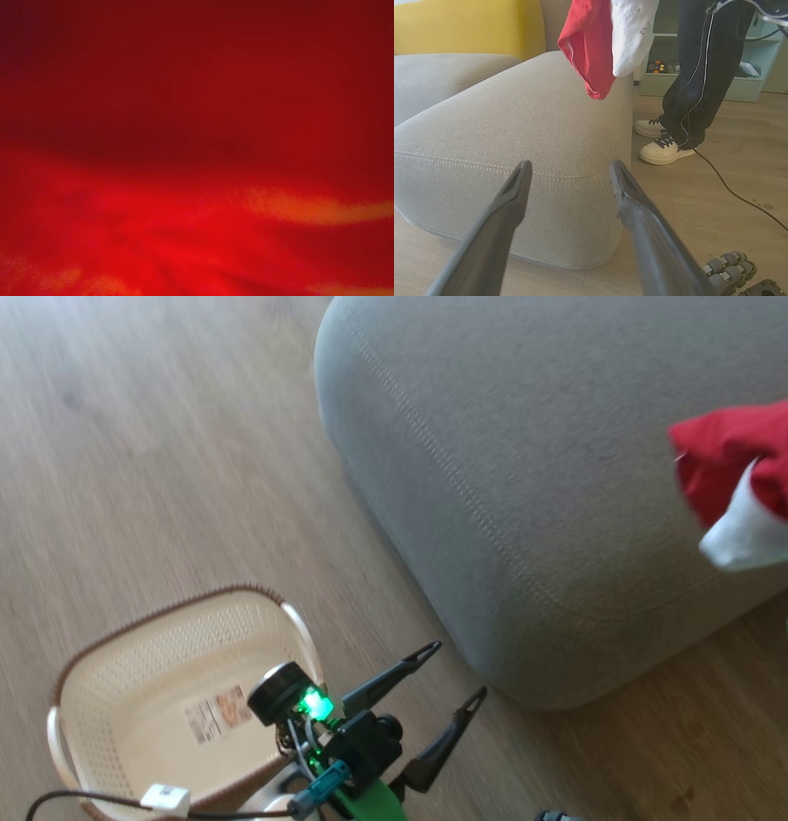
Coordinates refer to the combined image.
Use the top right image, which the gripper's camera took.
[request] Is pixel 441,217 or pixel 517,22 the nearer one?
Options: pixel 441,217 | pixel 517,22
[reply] pixel 441,217
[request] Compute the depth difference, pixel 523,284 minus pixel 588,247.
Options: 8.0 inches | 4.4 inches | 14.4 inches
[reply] 4.4 inches
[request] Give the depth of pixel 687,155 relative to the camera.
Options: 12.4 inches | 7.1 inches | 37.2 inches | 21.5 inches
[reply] 37.2 inches
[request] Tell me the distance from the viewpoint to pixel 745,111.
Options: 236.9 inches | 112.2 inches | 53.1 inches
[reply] 53.1 inches
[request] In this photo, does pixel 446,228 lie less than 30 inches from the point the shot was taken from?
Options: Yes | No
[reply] Yes
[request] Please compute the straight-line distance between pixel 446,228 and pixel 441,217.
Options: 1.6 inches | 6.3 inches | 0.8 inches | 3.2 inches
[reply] 1.6 inches
